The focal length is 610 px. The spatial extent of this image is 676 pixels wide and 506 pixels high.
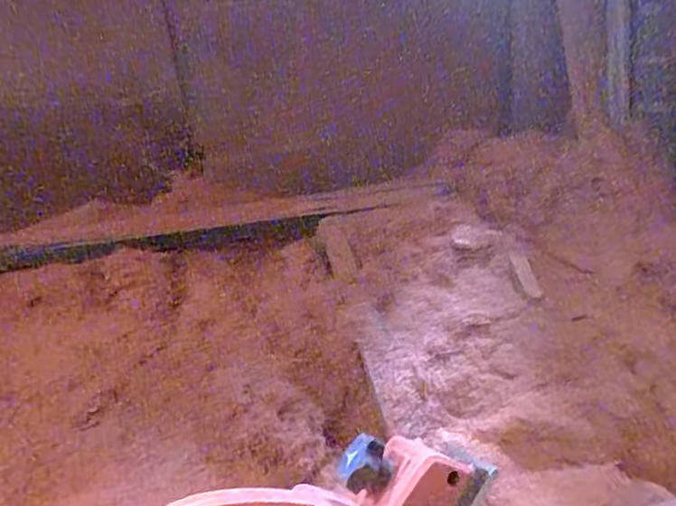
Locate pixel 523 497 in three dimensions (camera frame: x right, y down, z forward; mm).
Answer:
(251, 331, 828)

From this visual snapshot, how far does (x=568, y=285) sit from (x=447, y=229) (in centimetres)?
27.9

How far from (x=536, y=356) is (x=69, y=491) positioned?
808mm

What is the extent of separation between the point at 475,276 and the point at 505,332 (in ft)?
0.530

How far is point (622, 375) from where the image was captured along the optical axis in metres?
1.102

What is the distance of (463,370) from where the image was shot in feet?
3.513

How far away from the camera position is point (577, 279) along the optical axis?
4.193ft

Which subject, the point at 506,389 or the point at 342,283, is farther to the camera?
the point at 342,283

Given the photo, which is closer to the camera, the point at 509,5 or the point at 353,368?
the point at 353,368

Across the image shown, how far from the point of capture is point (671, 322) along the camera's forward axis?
1.278 metres

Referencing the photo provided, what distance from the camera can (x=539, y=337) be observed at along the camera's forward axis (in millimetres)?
1144

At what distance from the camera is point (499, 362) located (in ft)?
3.574

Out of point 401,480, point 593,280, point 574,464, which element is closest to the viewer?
point 401,480

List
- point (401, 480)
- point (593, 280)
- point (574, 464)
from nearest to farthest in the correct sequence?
point (401, 480)
point (574, 464)
point (593, 280)

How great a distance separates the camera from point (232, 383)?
107.9cm

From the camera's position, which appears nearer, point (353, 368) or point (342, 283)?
point (353, 368)

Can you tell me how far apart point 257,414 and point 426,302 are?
422 mm

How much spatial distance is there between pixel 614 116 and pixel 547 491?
977 millimetres

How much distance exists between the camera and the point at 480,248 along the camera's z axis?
130.8 centimetres

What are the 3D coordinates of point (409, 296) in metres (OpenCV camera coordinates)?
(0.144, 0.088, 1.225)

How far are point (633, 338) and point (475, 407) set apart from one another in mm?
399

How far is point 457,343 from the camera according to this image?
3.667 ft

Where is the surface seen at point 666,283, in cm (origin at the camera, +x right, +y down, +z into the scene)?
(71.2, 6.6, 132.6)
